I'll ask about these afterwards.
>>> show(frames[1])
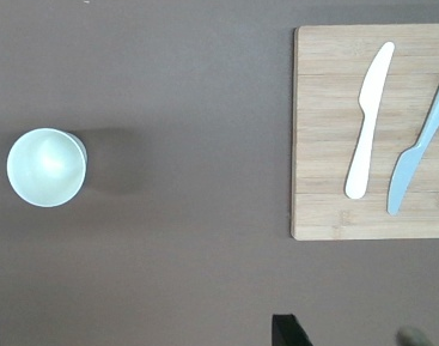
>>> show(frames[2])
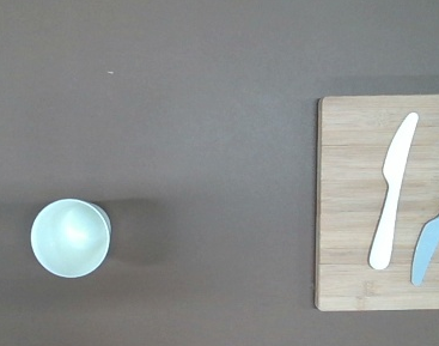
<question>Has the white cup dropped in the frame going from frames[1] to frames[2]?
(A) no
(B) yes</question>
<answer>(B) yes</answer>
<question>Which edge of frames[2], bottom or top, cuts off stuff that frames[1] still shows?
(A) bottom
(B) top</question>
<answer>(A) bottom</answer>
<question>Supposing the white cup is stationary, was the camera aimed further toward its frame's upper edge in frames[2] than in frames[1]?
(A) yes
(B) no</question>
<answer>(A) yes</answer>
